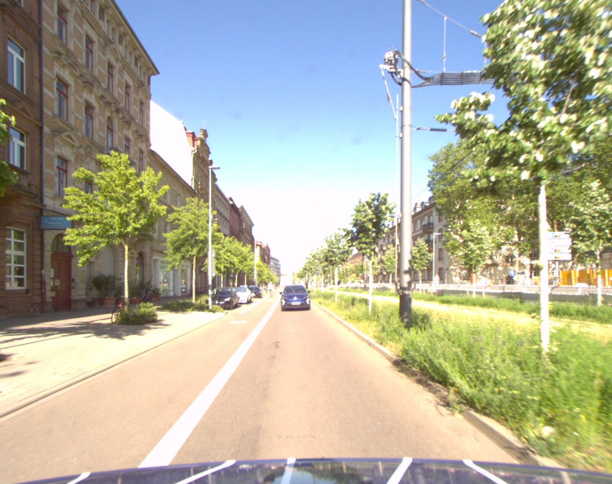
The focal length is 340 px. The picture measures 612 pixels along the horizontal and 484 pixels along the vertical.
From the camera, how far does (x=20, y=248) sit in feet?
48.6

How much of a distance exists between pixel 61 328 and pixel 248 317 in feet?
27.8

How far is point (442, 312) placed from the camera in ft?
59.9

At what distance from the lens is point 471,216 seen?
1759 inches

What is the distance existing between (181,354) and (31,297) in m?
11.1

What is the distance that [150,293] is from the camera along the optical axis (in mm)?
25802

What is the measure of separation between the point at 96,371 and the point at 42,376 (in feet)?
2.88

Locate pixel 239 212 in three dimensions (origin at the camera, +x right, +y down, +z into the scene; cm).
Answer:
(-1411, -591, 7243)

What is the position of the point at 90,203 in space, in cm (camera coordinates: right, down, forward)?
(-778, -133, 1227)

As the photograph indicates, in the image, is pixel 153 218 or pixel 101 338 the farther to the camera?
pixel 153 218

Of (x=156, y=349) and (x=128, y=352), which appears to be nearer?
(x=128, y=352)

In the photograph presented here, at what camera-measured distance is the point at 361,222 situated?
45.6 feet

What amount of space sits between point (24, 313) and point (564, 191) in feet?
163

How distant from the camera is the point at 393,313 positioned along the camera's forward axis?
13359mm

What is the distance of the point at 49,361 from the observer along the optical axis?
6949 mm

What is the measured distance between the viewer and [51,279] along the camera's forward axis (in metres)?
16.3

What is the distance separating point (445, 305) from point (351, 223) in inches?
542

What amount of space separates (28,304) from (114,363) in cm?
1089

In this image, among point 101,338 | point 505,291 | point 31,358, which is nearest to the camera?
point 31,358

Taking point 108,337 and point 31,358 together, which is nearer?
point 31,358

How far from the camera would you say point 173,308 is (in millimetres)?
19070

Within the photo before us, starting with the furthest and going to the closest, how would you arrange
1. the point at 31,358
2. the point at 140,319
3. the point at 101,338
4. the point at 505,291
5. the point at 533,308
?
1. the point at 505,291
2. the point at 533,308
3. the point at 140,319
4. the point at 101,338
5. the point at 31,358

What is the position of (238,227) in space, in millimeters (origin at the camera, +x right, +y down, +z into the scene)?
(-14666, -2979, 74186)
